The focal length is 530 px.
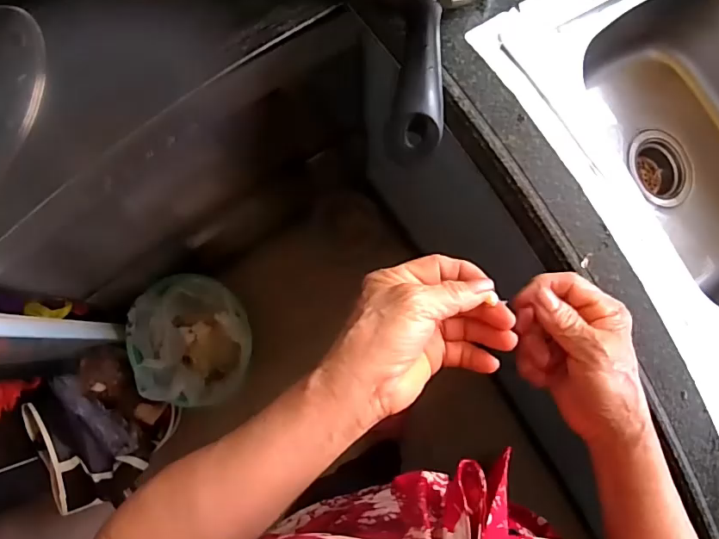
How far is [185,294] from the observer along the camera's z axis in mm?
992

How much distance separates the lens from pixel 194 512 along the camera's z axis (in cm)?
27.5

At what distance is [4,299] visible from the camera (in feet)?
2.491

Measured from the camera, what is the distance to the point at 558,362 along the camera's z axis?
32.5cm

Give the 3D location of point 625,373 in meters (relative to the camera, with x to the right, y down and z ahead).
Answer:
(0.167, 0.064, 0.296)

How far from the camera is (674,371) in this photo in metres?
0.422

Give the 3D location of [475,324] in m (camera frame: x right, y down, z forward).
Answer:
(0.075, 0.035, 0.338)

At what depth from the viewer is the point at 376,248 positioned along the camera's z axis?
118.0 cm

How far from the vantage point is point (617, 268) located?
1.419ft

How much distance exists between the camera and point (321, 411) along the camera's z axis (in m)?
0.286

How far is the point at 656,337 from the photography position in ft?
1.389
